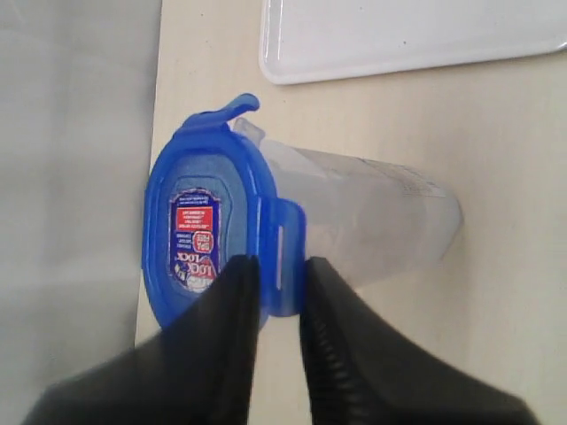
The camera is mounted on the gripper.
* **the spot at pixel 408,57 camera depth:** 11.4 in
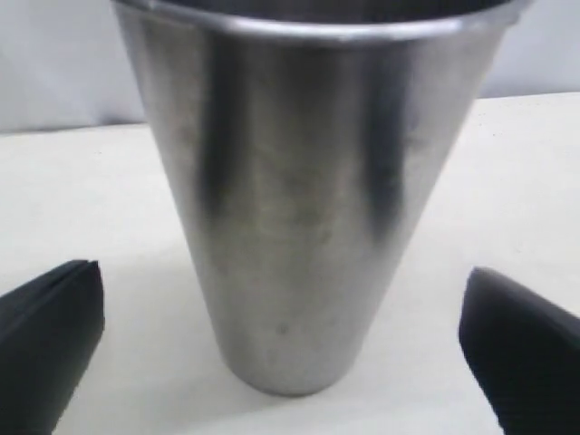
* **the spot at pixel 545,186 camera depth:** 10.5 in
